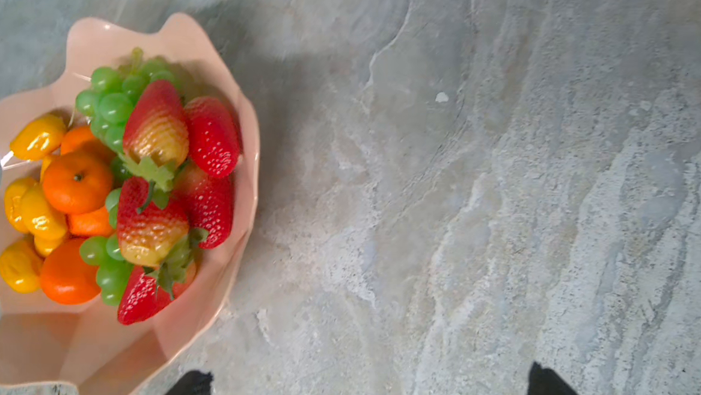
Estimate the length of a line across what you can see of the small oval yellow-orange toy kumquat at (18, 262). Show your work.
True size ≈ 3.7 cm
Opposite edges: (7, 248), (38, 289)
Size in pixels = √((38 - 7)² + (289 - 248)²) = 51 px
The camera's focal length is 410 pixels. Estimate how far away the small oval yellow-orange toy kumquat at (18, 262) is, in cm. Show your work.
Depth = focal length × true size / size in pixels = 410 × 3.7 / 51 = 29.7 cm
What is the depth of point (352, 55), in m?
0.312
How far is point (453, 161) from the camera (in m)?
0.274
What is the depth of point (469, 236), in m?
0.261
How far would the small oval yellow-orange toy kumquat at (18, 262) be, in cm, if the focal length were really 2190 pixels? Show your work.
Depth = focal length × true size / size in pixels = 2190 × 3.7 / 51 = 158.9 cm
